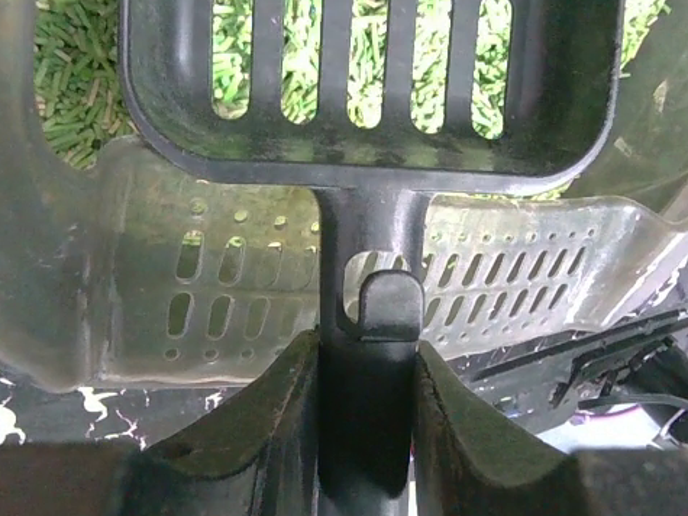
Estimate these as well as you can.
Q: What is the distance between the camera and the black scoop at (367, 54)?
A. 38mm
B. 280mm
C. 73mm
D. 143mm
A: D.
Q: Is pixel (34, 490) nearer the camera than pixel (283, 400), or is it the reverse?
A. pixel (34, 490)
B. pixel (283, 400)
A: A.
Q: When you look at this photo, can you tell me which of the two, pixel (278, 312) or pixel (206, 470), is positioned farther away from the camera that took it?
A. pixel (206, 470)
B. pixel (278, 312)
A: B.
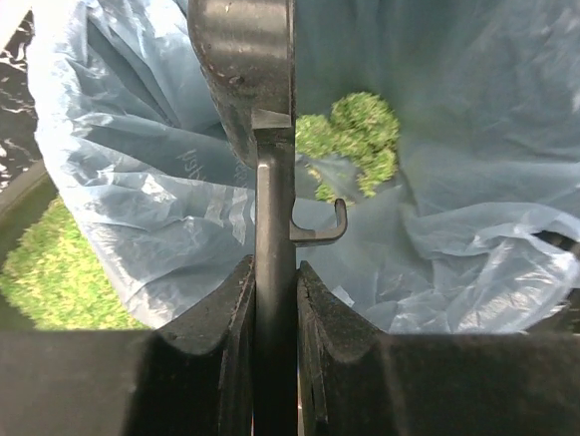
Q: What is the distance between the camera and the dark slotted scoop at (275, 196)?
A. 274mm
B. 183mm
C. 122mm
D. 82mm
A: C.
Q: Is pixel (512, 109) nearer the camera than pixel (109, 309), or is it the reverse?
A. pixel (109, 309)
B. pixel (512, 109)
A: B.
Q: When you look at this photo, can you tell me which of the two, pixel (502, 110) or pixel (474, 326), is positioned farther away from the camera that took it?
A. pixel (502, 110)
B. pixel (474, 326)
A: A.
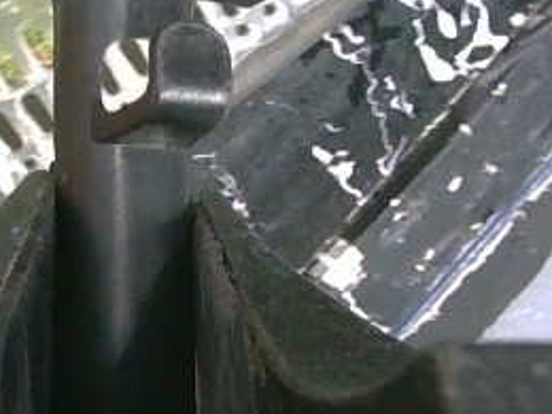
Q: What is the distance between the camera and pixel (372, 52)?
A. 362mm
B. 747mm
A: A.
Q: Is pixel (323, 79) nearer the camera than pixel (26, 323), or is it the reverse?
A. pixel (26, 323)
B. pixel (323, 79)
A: A.
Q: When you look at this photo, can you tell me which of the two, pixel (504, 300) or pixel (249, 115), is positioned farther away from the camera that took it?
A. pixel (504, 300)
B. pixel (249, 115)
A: A.
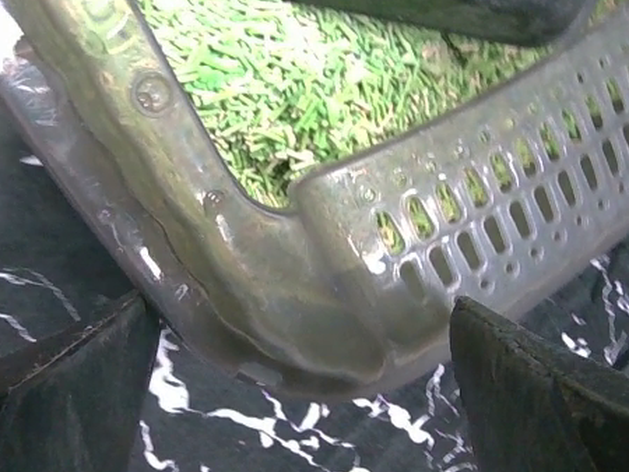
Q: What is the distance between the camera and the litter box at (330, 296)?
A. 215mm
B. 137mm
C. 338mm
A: B.
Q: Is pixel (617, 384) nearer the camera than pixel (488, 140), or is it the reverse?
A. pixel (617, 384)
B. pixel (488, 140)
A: A.
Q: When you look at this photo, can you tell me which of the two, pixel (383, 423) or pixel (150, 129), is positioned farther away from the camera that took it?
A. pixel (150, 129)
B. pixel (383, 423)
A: B.
